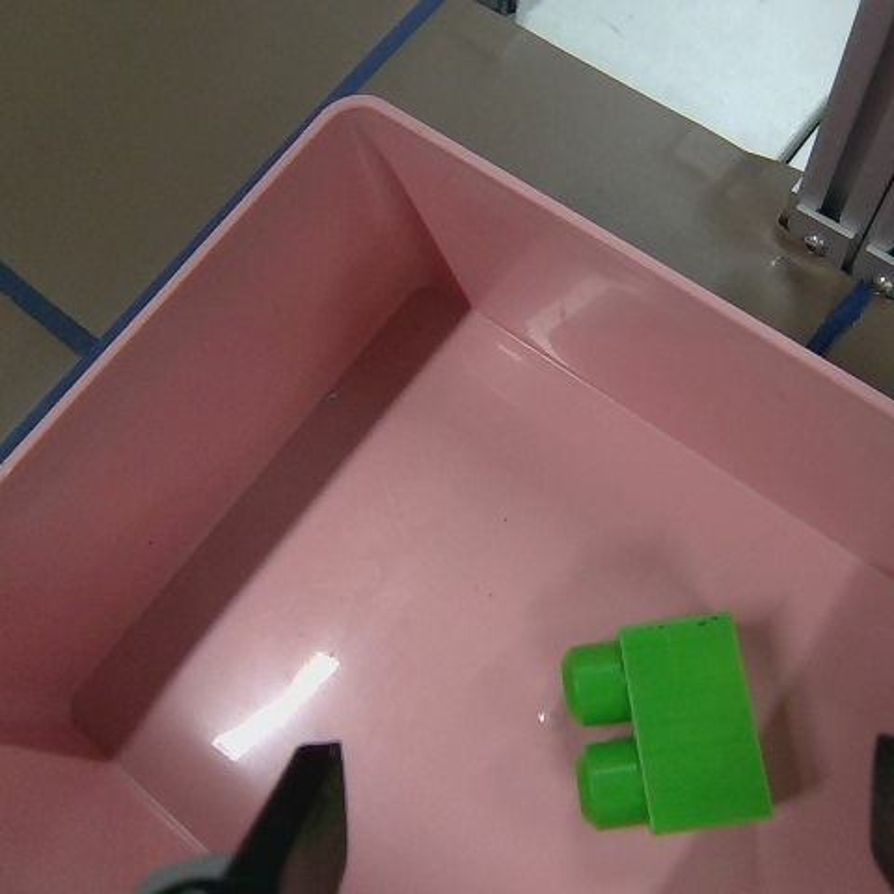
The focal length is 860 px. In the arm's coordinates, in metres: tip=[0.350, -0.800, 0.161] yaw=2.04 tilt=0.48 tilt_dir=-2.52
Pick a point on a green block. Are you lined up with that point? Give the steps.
Green block: pixel (688, 772)
Where the gripper would land: (613, 774)
Offset right in the image ≈ 0.023 m
Offset up in the image ≈ -0.001 m
Image right, in the arm's axes = (cos(yaw), sin(yaw)) = (cos(2.04), sin(2.04)) = (-0.452, 0.892)
Image up, in the arm's axes = (-sin(yaw), cos(yaw)) = (-0.892, -0.452)
Move = offset right * image right + offset up * image up = 0.023 * (-0.452, 0.892) + (-0.001) * (-0.892, -0.452) = (-0.010, 0.021) m
New position = tip + move = (0.350, -0.800) + (-0.010, 0.021) = (0.340, -0.779) m
Distance to move = sqrt((-0.010)^2 + 0.021^2) = 0.023 m
Lined up (within 0.02 m)? 0.023 >= 0.02, so no
